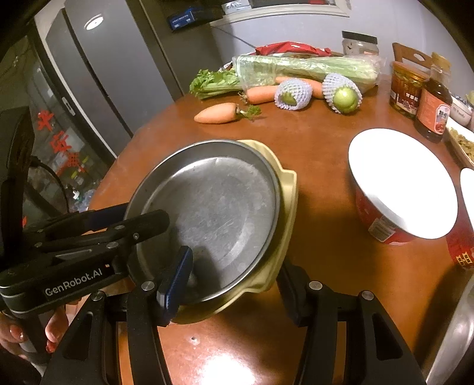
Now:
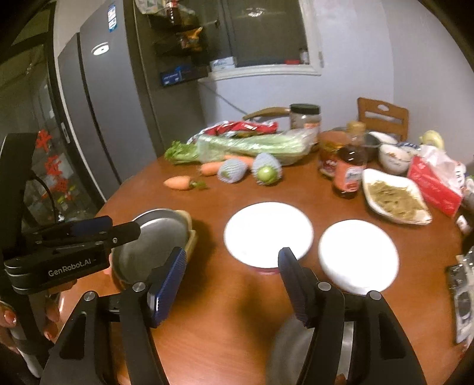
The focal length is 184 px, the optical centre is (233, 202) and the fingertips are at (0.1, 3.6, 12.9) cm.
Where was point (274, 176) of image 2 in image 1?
[355, 102]
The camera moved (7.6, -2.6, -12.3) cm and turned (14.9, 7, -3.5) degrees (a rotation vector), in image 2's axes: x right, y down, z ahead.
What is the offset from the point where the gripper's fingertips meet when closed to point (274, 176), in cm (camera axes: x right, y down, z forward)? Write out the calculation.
Same point in image 1: (355, 102)
Lens distortion: too large to triangulate
Depth ≈ 36.9 cm
Right of the camera ≈ 8.4 cm
Down from the camera ≈ -5.3 cm
From the fingertips = (right, down, depth) − fingertips = (8.4, -5.3, 36.9) − (0.1, 3.6, 12.9) = (8.3, -8.9, 24.0) cm
Between the fingers? no
